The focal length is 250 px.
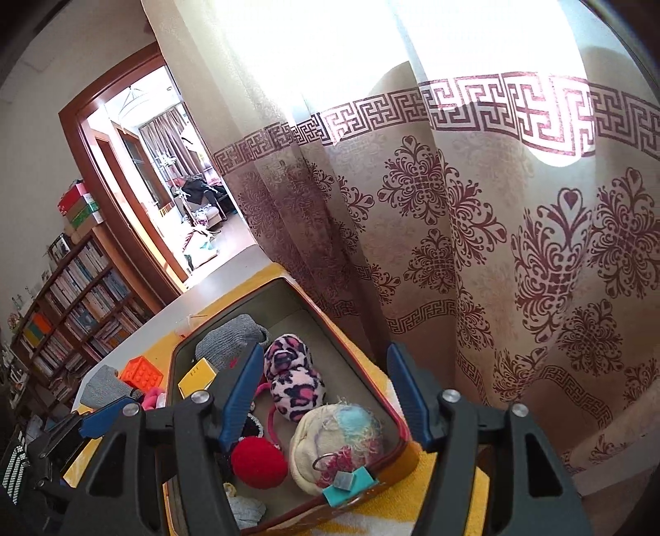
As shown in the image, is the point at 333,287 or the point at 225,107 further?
the point at 333,287

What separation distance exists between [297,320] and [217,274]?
38.5 centimetres

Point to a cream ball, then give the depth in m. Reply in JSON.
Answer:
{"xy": [334, 441], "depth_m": 0.124}

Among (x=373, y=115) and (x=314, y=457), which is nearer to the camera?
(x=314, y=457)

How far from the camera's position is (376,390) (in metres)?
0.135

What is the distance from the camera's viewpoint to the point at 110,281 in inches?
49.19

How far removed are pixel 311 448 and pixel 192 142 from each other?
3.449 metres

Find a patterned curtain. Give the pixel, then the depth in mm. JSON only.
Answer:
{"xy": [495, 248], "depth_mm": 210}

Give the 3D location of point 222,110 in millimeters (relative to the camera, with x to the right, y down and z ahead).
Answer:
(-183, -306, 349)

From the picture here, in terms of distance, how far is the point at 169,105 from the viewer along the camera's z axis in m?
3.216

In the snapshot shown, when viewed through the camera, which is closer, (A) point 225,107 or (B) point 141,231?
(A) point 225,107

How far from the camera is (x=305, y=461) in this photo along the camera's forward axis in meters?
0.126

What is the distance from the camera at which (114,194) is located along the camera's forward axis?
1.232 m

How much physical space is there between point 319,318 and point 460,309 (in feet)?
0.748

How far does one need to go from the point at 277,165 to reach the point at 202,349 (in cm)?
32.1

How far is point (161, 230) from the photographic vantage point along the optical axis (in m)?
2.608

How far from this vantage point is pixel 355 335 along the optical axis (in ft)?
2.132

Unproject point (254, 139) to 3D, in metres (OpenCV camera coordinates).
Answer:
(-0.120, -0.242, 0.373)

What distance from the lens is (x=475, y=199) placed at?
0.201 m
